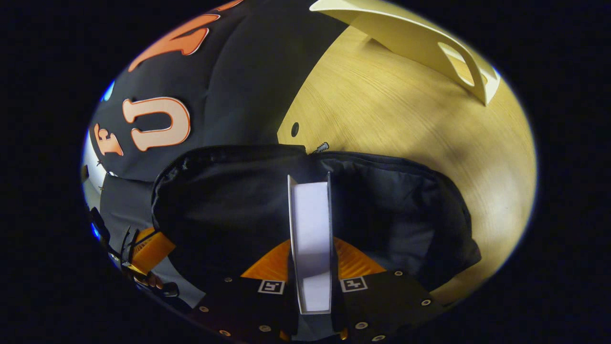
The white book seen at x=310, y=220 lies at roughly 11.6 cm from the camera.
The depth of the spot at pixel x=323, y=107 is 36.7 cm.
The depth gap between the spot at pixel x=317, y=268 and the farther spot at pixel x=331, y=114 is 24.1 cm.
Measured from the camera, the spot at pixel x=426, y=245 is 12.6 cm away.
The 3D distance between the spot at pixel x=317, y=268 and the white book seen at x=310, y=220 comes to 4.8 cm.
Measured from the camera, the spot at pixel x=293, y=94 is 50.0 cm away.
From the spot at pixel x=293, y=94 to the spot at pixel x=331, y=114 it is 26.0 cm.
Looking through the camera, the spot at pixel x=324, y=251 is about 10.8 cm away.
